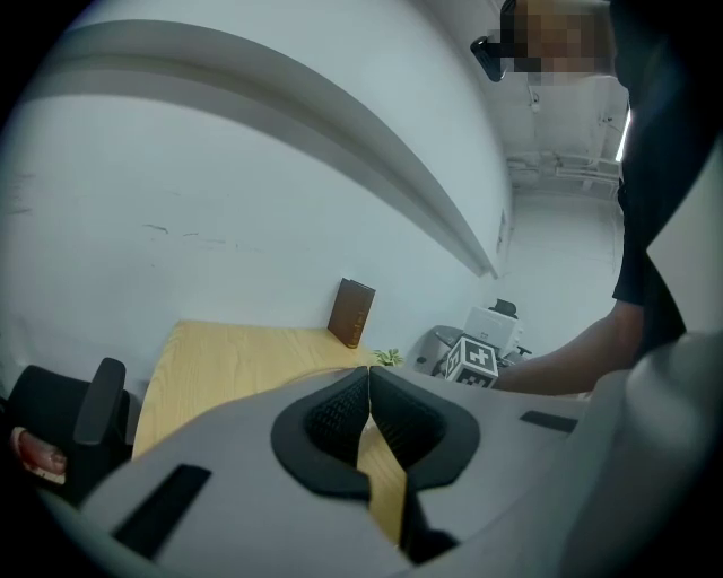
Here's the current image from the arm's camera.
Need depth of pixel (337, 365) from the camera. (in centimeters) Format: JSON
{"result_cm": 45.9}
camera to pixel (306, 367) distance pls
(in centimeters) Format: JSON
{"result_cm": 40.3}
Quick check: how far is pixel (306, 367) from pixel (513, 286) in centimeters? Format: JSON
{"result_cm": 308.3}
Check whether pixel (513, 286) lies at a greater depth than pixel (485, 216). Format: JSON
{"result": true}
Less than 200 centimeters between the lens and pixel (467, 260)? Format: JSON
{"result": true}
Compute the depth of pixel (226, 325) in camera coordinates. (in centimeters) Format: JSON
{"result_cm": 42.4}
